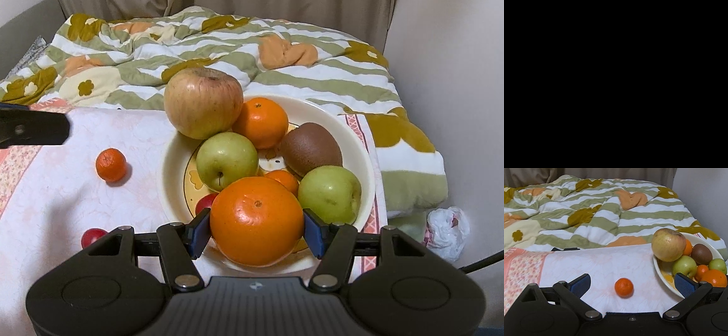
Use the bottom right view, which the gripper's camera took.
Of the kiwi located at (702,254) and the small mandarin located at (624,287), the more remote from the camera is the kiwi.
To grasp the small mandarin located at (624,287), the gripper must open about 0.037 m.
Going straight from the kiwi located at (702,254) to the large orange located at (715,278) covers 0.092 m.
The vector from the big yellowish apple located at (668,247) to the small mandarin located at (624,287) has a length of 0.112 m.
